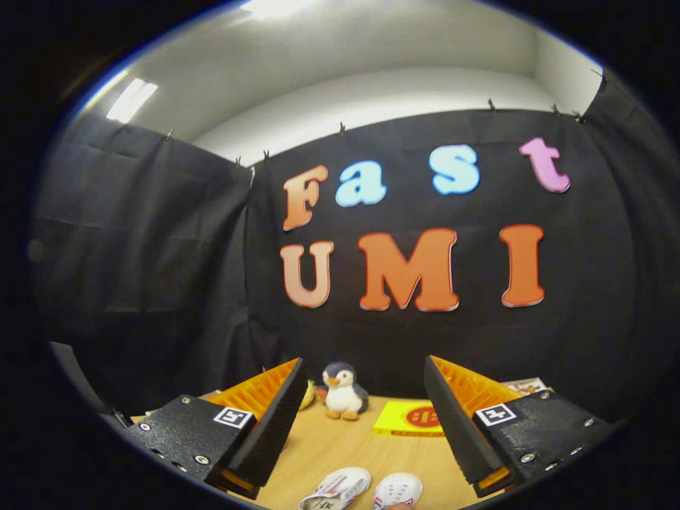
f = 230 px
<question>Let me check the distance from the toy penguin at column 343, row 390 to the printed card at column 526, row 386. Reply in plain English.</question>
<answer>From the toy penguin at column 343, row 390 to the printed card at column 526, row 386 it is 56.9 cm.</answer>
<question>the depth at the flat yellow box at column 408, row 418? Reply in plain English.</question>
<answer>From where the picture was taken, the flat yellow box at column 408, row 418 is about 45.6 cm away.</answer>
<question>Okay, how far behind the toy penguin at column 343, row 390 does the surface at column 290, row 290 sit? Reply in plain English.</question>
<answer>Subtracting the depth of the toy penguin at column 343, row 390 from that of the surface at column 290, row 290 gives 52.9 cm.</answer>
<question>I'd like the distance from the camera to the surface at column 266, row 156. Reply in plain English.</question>
<answer>The surface at column 266, row 156 sits 142.7 cm from the camera.</answer>
<question>Distance of the printed card at column 526, row 386 from the lens? Reply in plain English.</question>
<answer>The picture puts the printed card at column 526, row 386 at a depth of 39.4 cm.</answer>
